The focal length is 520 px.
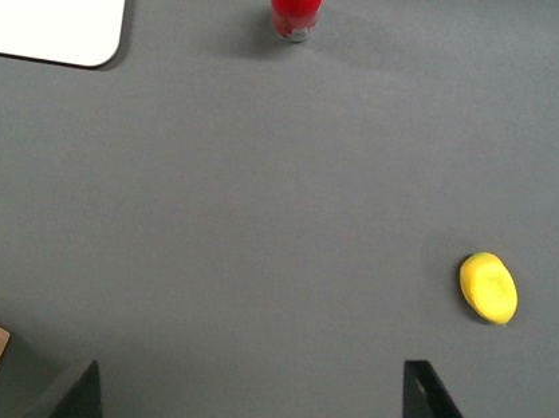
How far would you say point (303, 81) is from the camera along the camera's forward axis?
602 mm

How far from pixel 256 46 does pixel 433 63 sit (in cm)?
20.9

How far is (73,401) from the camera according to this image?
12.4 cm

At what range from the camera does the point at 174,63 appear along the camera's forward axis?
599mm

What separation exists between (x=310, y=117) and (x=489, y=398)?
40.9 centimetres

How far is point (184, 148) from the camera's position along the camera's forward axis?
60.8cm

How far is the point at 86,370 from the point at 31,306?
55.5cm

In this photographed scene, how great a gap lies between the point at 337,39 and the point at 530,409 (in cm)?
50.9

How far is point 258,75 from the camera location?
23.67 inches

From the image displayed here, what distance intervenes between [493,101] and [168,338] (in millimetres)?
482

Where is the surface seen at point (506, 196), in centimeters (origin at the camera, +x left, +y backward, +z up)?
(-27.1, -61.7, 1.6)

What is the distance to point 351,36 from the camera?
598 mm

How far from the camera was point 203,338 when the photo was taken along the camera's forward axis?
628 mm

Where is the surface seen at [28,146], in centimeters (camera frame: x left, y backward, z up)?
(29.6, -60.6, 7.4)

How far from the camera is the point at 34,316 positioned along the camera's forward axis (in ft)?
2.048

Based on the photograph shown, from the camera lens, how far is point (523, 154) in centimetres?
61.2

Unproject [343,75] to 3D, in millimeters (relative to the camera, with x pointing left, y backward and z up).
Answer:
(-76, -602, 157)

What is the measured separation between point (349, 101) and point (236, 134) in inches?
5.44
